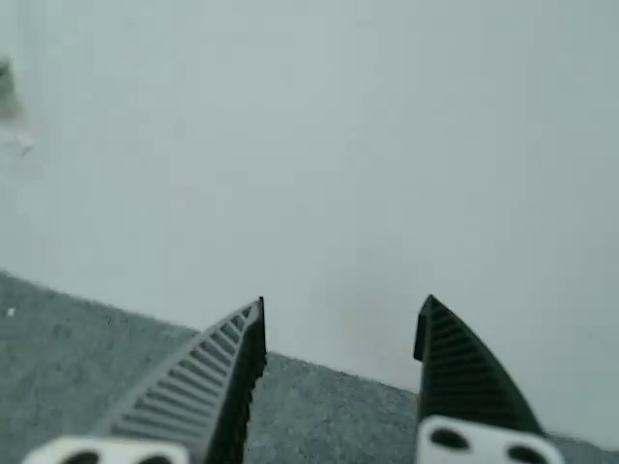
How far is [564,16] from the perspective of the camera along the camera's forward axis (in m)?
0.229
